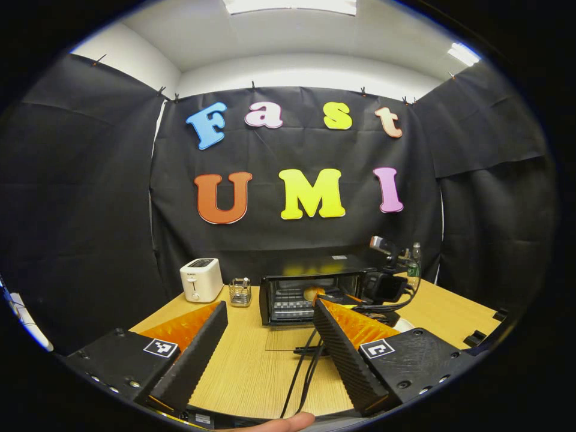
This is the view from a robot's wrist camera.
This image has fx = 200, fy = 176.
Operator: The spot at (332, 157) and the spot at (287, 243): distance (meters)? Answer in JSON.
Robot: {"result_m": 0.546}
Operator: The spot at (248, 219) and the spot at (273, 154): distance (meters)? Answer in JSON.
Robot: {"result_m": 0.387}
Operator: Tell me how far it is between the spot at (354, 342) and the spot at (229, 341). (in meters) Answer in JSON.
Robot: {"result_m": 0.442}
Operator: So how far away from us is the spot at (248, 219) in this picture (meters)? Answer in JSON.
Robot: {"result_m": 0.878}
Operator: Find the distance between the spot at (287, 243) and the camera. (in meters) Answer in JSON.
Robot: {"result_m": 0.874}
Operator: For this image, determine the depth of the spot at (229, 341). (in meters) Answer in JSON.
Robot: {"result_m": 0.367}
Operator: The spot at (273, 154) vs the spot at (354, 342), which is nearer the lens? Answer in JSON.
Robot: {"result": "spot at (354, 342)"}
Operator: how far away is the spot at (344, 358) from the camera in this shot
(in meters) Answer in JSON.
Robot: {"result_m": 0.070}
